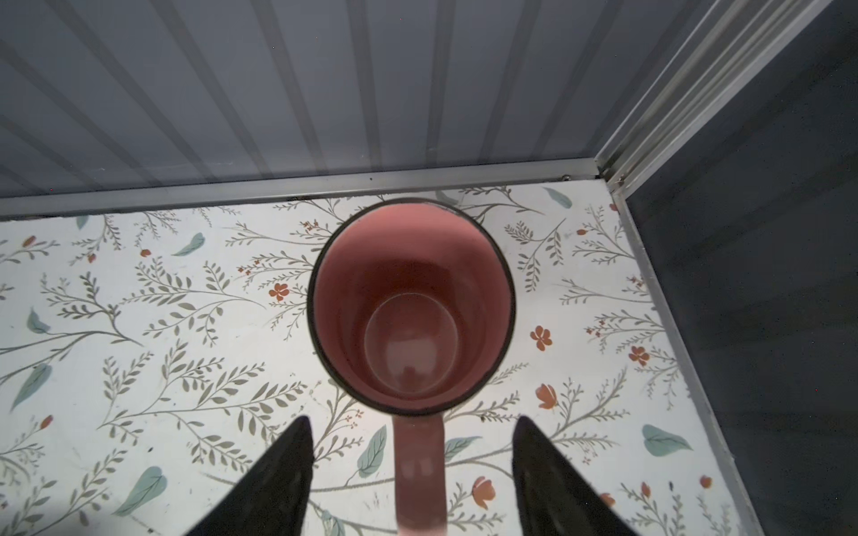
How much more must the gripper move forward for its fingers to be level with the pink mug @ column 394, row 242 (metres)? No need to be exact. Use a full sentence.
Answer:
The fingertips would come level with the pink mug @ column 394, row 242 after a forward move of 0.08 m.
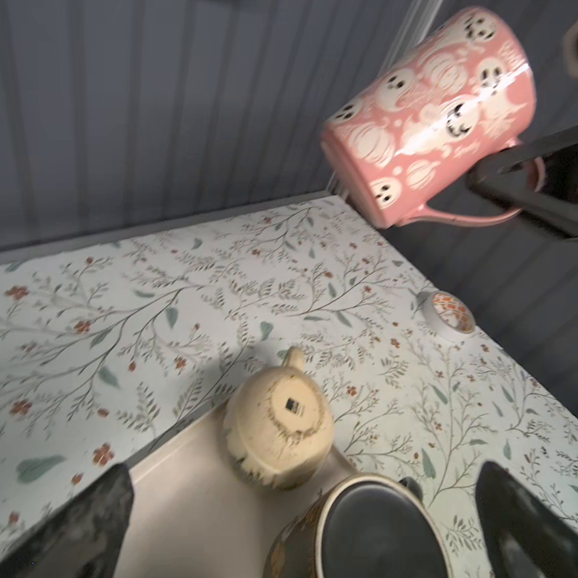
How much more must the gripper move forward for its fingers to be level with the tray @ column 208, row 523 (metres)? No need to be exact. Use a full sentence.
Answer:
The fingertips would come level with the tray @ column 208, row 523 after a forward move of 0.11 m.
